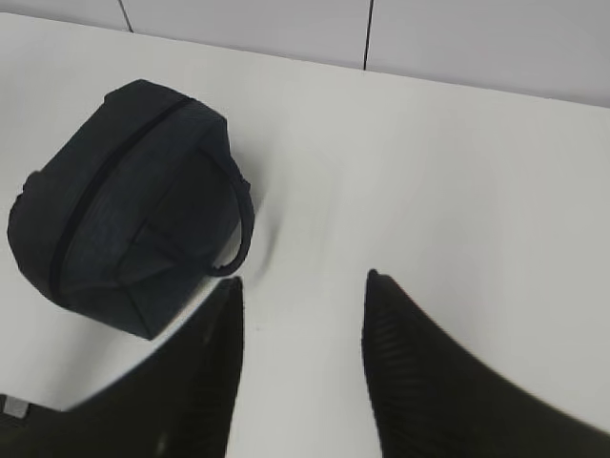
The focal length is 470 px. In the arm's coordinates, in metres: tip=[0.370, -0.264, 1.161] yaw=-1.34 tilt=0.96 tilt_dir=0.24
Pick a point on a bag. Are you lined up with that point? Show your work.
Bag: pixel (119, 226)
Spot straight below the gripper: (306, 440)
Offset right in the picture ≈ -0.136 m
Offset up in the picture ≈ 0.132 m
Picture right, in the arm's axes = (cos(yaw), sin(yaw)) = (cos(-1.34), sin(-1.34)) = (0.229, -0.973)
Picture up, in the arm's axes = (-sin(yaw), cos(yaw)) = (0.973, 0.229)
Move = offset right · picture right + offset up · picture up = -0.136 · (0.229, -0.973) + 0.132 · (0.973, 0.229) = (0.097, 0.163) m
Goal = tip + move = (0.370, -0.264) + (0.097, 0.163) = (0.467, -0.101) m
Length of the move = √(0.097² + 0.163²) = 0.190 m
Lined up (within 0.02 m)? 0.190 ≥ 0.02, so no
